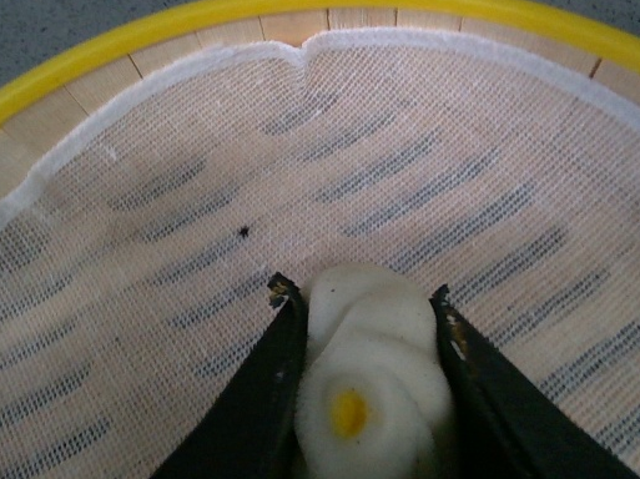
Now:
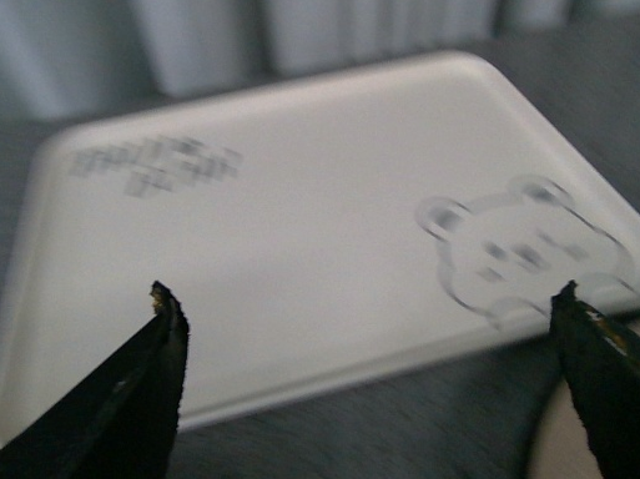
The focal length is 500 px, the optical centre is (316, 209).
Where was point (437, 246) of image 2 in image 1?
out of view
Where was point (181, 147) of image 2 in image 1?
out of view
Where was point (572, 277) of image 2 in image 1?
out of view
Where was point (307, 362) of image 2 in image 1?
out of view
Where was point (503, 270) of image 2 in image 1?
out of view
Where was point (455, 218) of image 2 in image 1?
out of view
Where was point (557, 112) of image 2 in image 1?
out of view
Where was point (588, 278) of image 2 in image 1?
out of view
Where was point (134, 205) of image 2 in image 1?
out of view
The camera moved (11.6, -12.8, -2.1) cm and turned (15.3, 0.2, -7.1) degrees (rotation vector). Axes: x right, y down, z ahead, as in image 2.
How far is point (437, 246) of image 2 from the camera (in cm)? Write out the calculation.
Match in image 1: out of view, so can't triangulate
Depth by eye: about 31.8 cm
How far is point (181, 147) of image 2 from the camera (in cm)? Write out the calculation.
Match in image 1: out of view, so can't triangulate
Depth by eye: about 40.2 cm
